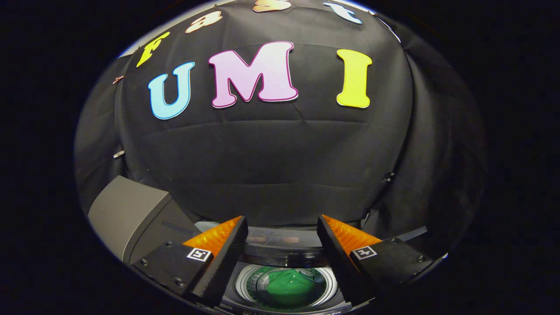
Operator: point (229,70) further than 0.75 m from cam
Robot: No.
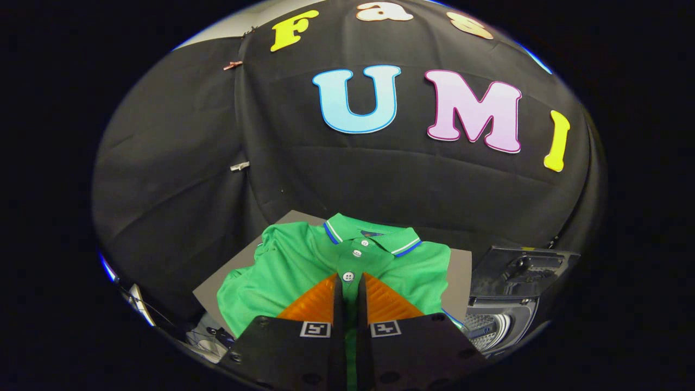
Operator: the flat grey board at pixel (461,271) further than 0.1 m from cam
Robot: Yes.
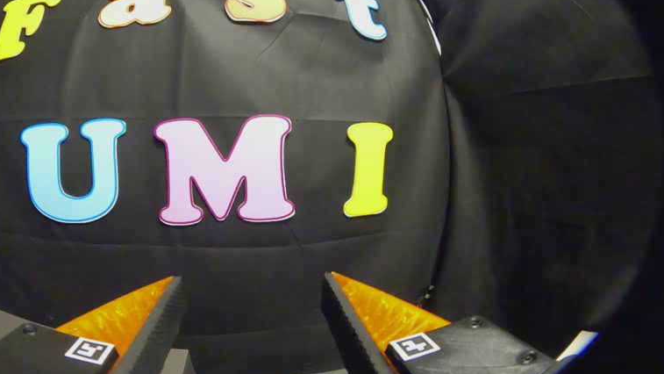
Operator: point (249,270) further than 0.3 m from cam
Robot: Yes.
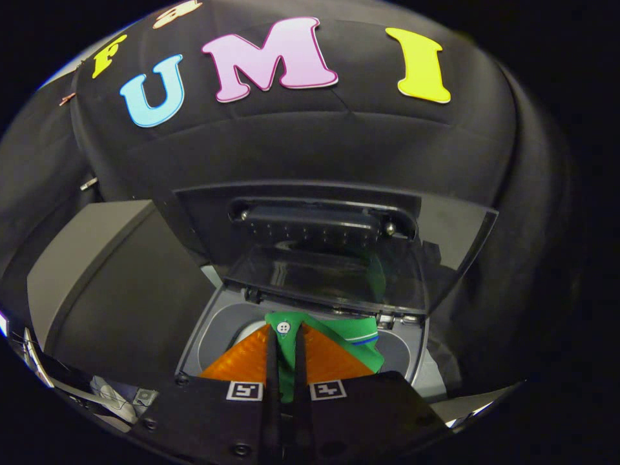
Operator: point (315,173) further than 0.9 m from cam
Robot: No.
